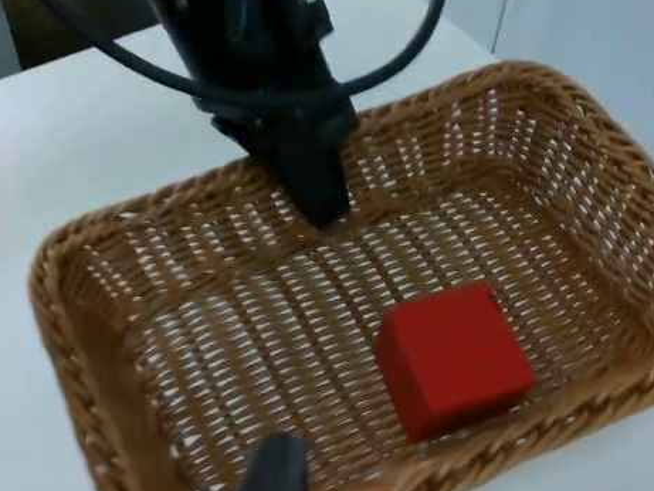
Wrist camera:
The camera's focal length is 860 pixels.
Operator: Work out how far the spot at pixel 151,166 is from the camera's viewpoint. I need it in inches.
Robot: 28.9 in.
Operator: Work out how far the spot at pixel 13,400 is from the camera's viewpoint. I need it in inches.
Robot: 22.9 in.
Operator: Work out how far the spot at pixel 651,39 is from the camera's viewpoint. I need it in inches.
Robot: 27.3 in.
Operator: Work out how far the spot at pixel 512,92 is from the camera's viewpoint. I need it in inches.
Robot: 23.3 in.
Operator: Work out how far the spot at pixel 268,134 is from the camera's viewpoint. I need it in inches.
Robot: 15.7 in.
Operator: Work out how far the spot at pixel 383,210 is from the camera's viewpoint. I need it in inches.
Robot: 24.0 in.
